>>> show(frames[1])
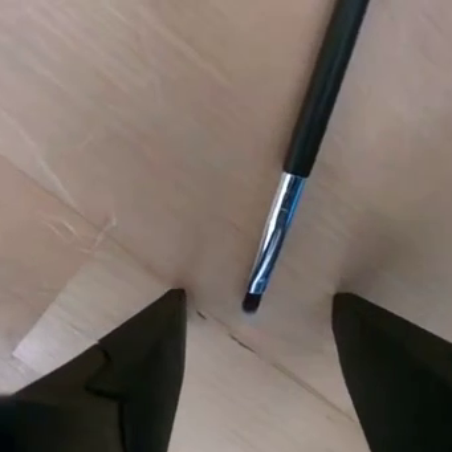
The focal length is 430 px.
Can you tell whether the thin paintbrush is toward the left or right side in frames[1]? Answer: right
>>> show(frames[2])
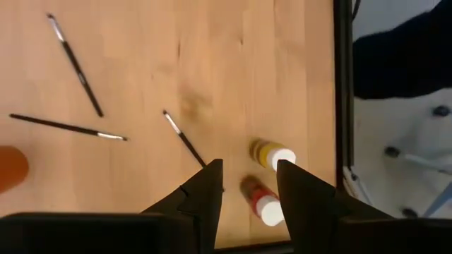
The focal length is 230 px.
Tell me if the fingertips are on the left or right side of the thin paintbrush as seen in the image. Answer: right
